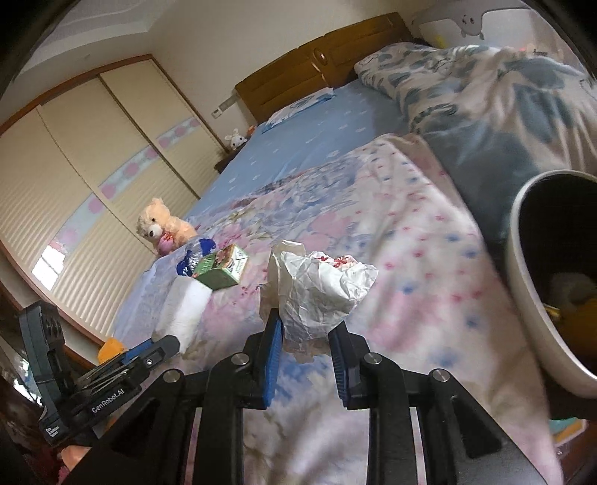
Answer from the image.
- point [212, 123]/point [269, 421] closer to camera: point [269, 421]
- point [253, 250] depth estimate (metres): 0.33
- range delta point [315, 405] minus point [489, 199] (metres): -0.06
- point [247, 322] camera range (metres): 0.23
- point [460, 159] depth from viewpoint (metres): 0.22
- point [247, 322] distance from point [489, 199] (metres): 0.31
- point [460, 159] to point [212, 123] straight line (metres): 2.70
